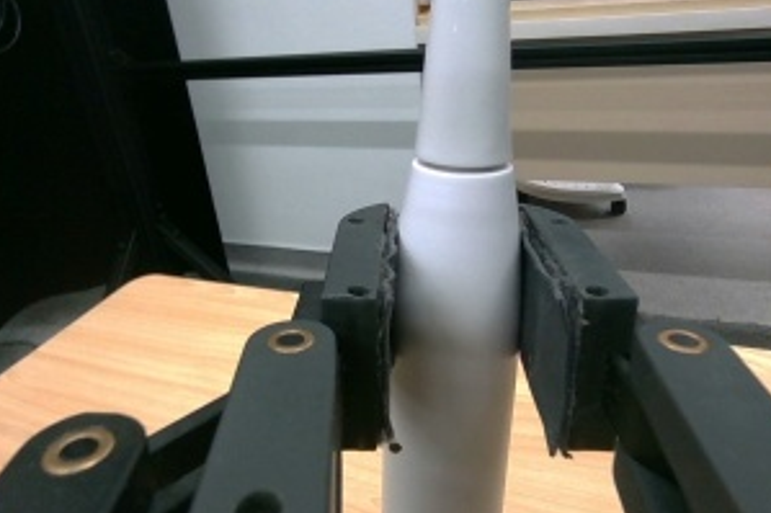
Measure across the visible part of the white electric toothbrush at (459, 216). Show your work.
Actual size ~ 1.9 cm
Edge pixels: (403, 213), (516, 220)
Size in pixels = sqrt((516 - 403)**2 + (220 - 213)**2) = 113 px
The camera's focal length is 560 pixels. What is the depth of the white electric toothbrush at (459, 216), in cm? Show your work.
Distance from the camera = focal length * actual size / size in pixels = 560 * 1.9 / 113 = 9.4 cm
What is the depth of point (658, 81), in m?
1.18
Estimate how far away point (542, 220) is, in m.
0.10
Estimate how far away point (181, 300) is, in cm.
55.0
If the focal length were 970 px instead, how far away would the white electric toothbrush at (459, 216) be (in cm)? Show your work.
Distance from the camera = focal length * actual size / size in pixels = 970 * 1.9 / 113 = 16.3 cm
